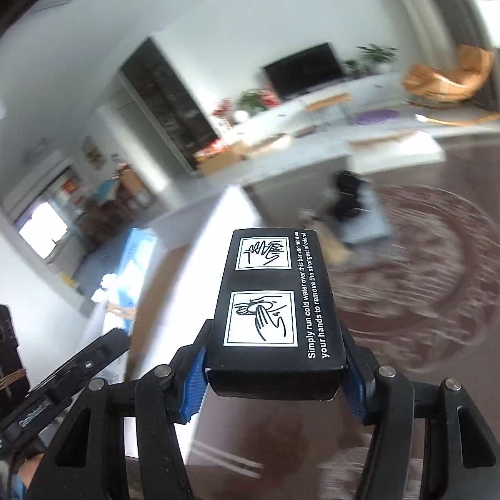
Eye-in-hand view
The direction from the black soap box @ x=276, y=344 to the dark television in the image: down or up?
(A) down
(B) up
(B) up
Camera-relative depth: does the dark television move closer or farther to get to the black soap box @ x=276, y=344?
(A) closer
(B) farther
(A) closer
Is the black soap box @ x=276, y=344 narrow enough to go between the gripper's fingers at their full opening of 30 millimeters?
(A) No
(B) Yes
(A) No
